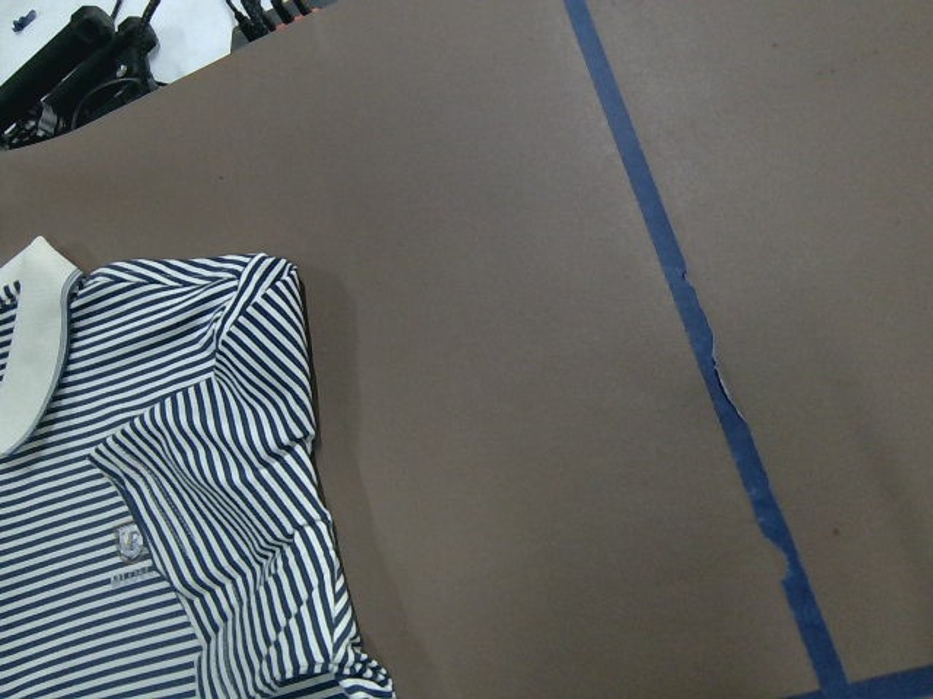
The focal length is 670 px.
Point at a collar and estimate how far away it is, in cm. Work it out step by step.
Location: (44, 273)
Edge pixels: (40, 238), (40, 417)
Apparent span = 417 − 238 = 179 px
True span ≈ 10.6 cm
Distance = focal length × true span / apparent span = 670 × 10.6 / 179 = 39.7 cm
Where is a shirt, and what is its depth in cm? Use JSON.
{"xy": [169, 564], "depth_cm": 33.5}
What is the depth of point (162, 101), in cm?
41.1
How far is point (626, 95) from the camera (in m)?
0.328
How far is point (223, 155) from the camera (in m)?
0.390
